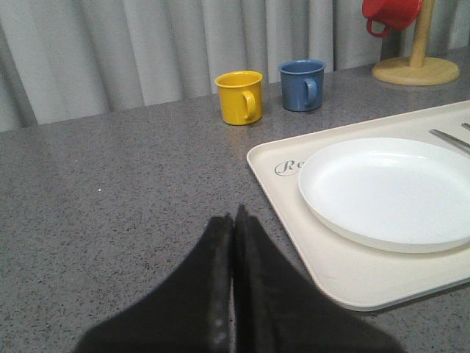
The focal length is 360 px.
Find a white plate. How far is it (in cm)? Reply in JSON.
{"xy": [391, 194], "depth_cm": 38.3}
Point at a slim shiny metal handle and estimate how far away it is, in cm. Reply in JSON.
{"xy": [454, 141], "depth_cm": 46.9}
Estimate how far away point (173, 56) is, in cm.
69.7
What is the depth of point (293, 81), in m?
0.59
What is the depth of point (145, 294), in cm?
30.5
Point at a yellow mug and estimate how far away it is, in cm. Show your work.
Position in the image: (233, 87)
Edges: (219, 97), (261, 97)
Size in pixels = 261 − 219 = 42 px
True size ≈ 6.8 cm
Depth = focal length × true size ÷ size in pixels = 360 × 6.8 ÷ 42 = 58.3 cm
